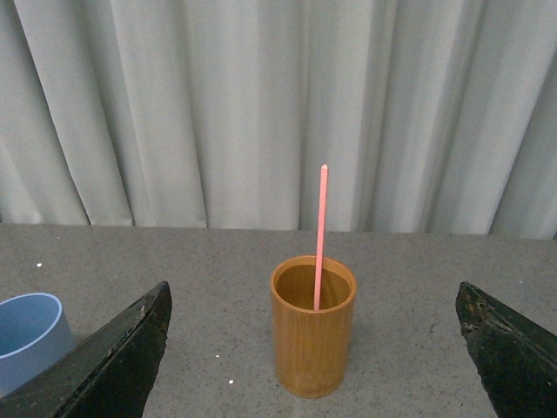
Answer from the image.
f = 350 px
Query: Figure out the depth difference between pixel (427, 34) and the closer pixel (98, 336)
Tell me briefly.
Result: From the viewpoint, pixel (427, 34) is farther than pixel (98, 336) by approximately 16.8 inches.
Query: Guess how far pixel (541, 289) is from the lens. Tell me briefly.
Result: Along the camera's viewing axis, pixel (541, 289) is 20.0 inches out.
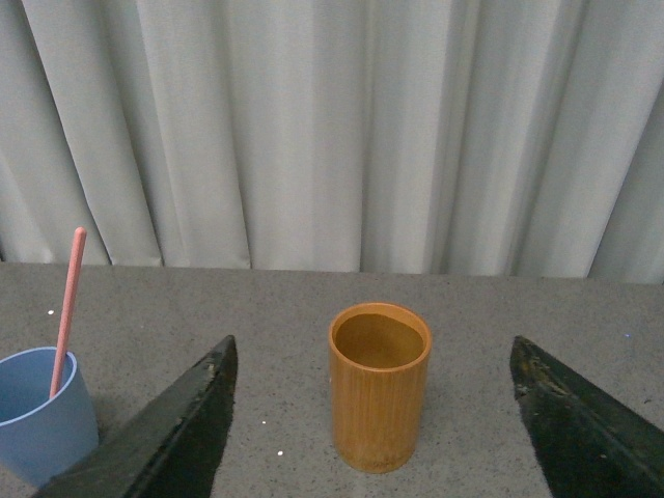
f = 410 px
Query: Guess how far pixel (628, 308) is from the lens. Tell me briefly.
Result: Along the camera's viewing axis, pixel (628, 308) is 22.2 inches out.
